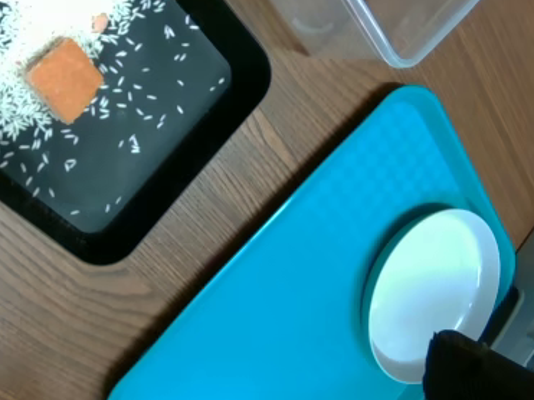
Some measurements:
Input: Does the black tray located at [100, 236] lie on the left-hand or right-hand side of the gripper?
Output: left
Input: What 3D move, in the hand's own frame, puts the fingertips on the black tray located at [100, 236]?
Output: left 7.6 centimetres, down 11.1 centimetres, forward 21.2 centimetres
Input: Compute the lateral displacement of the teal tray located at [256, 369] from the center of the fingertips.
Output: right 4.6 centimetres
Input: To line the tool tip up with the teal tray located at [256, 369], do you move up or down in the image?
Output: down
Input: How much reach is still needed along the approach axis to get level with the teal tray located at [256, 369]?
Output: roughly 23.0 centimetres
